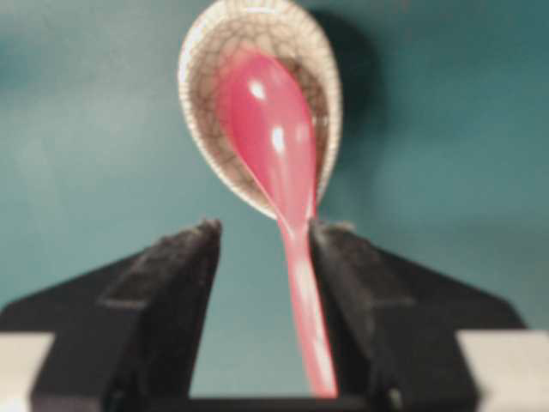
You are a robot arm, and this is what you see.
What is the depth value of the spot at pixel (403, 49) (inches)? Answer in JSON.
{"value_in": 8.7}

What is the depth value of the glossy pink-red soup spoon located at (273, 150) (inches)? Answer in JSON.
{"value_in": 8.4}

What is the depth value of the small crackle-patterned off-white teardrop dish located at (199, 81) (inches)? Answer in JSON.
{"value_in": 8.6}

